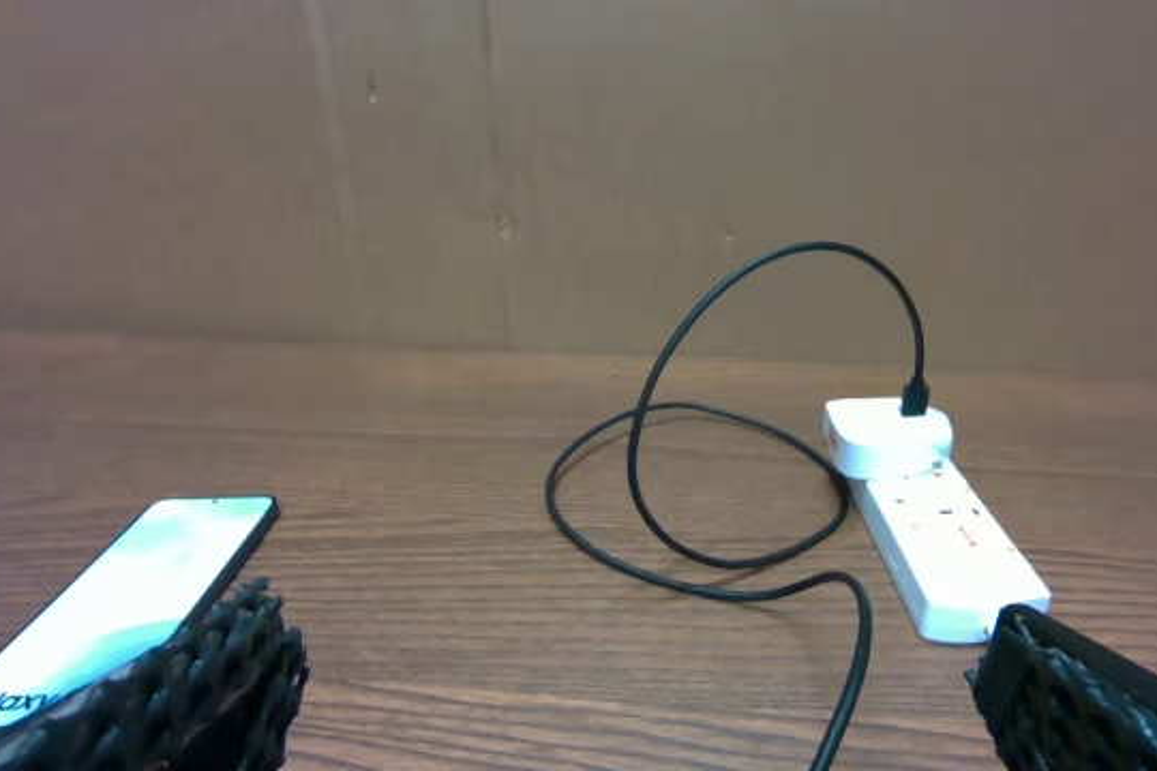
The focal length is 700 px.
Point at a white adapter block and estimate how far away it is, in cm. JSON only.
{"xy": [883, 442], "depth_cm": 39.7}
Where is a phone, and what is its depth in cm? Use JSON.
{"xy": [170, 564], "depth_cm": 36.3}
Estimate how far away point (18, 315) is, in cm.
68.7
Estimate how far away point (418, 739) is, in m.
0.283
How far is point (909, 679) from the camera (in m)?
0.308
